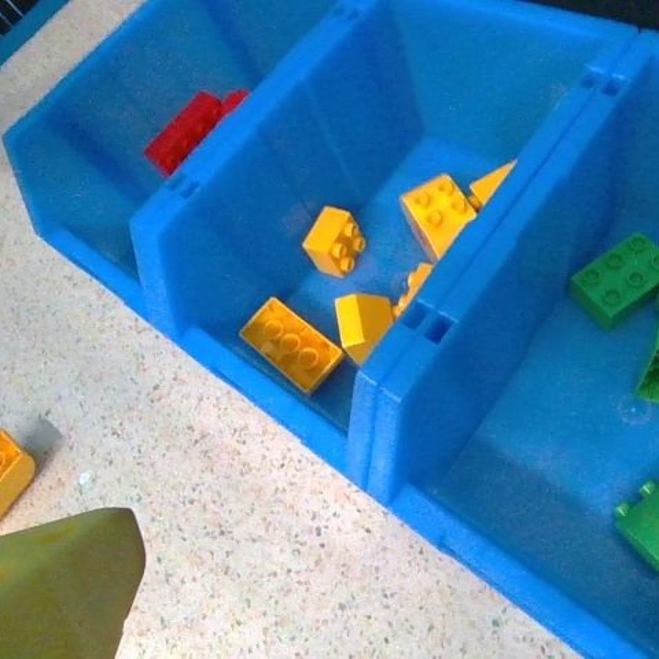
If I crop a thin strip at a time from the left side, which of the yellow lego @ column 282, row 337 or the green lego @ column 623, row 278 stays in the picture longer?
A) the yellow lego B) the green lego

B) the green lego

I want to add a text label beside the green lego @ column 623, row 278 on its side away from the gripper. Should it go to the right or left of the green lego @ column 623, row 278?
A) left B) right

B) right

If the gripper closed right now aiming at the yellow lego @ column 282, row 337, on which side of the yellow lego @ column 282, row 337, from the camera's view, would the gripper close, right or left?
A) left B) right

B) right

